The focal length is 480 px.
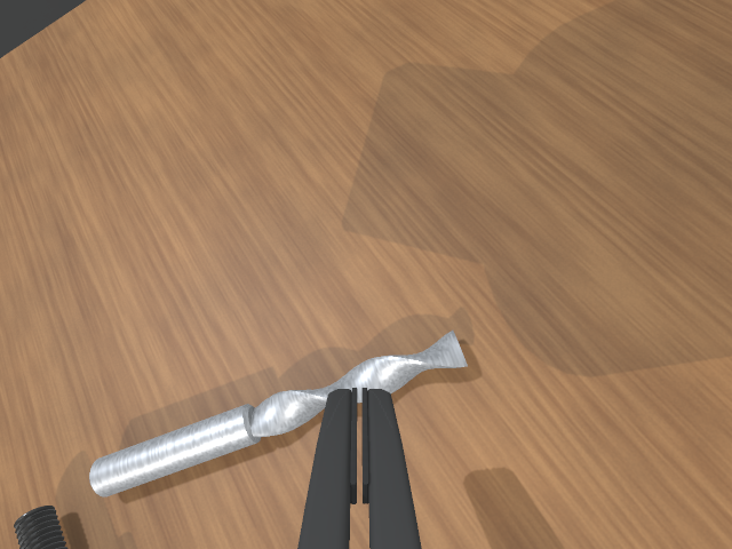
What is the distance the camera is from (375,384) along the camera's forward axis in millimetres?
151

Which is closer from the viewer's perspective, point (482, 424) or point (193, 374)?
point (482, 424)

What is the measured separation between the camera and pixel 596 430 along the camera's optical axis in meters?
0.139

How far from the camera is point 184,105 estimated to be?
9.40 inches

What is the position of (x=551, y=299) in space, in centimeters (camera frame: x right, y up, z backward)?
(6.1, -0.8, -15.7)

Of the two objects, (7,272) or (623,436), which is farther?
(7,272)

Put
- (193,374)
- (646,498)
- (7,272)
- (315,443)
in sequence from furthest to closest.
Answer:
(7,272)
(193,374)
(315,443)
(646,498)

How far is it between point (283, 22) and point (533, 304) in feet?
0.629

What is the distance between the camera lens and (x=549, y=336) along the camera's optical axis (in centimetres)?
15.2

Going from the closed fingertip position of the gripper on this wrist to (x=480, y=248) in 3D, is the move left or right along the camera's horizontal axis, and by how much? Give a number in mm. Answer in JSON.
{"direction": "right", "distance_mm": 42}

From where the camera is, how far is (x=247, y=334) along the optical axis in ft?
0.587

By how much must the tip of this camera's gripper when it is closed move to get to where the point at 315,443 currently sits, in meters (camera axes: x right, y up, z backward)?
(-0.015, -0.027, -0.048)

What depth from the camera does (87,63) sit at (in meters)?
0.273

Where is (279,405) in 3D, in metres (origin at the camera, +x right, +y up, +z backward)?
(-0.028, -0.042, -0.155)

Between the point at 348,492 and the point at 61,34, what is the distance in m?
0.333

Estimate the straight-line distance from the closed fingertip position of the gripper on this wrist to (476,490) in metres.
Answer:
0.058

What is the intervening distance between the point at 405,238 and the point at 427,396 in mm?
58

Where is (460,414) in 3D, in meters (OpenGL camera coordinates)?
(0.029, -0.044, -0.150)

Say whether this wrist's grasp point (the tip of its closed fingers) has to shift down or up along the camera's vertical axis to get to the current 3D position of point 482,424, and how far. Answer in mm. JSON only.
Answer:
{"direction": "down", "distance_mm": 18}

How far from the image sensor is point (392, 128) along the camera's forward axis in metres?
0.201

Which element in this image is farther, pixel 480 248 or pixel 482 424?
pixel 480 248

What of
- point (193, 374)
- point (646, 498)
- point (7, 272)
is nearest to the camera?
point (646, 498)

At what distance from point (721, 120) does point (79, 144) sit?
0.928 ft

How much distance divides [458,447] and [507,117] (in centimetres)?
12.6

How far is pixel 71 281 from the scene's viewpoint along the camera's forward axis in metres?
0.210

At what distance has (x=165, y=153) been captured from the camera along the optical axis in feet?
0.749

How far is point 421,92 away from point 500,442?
143 millimetres
